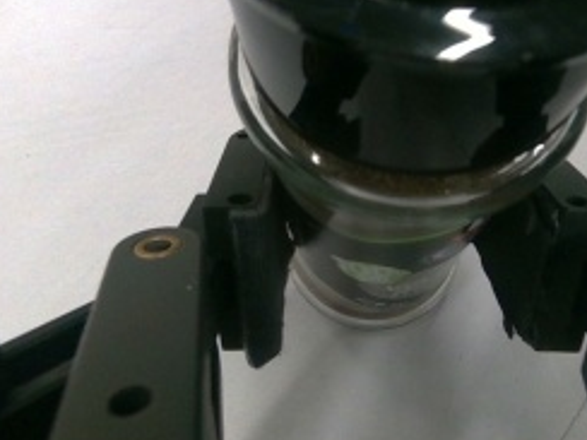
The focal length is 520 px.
Of the point at (309, 359) and the point at (51, 167), which is a longer way from the camera?
(A) the point at (51, 167) (B) the point at (309, 359)

A

Order the point at (68, 6) and the point at (352, 195) by distance to the camera: which is closest?
(A) the point at (68, 6) (B) the point at (352, 195)

B

Depth reading at the point at (532, 253)?
(A) 13 millimeters (B) 28 millimeters (C) 61 millimeters

C

i need the depth for the point at (357, 359)
(A) 67 millimeters (B) 220 millimeters (C) 121 millimeters (D) 400 millimeters

C

Please report the distance between the lens and the point at (268, 78).
(A) 21 millimeters (B) 41 millimeters

B

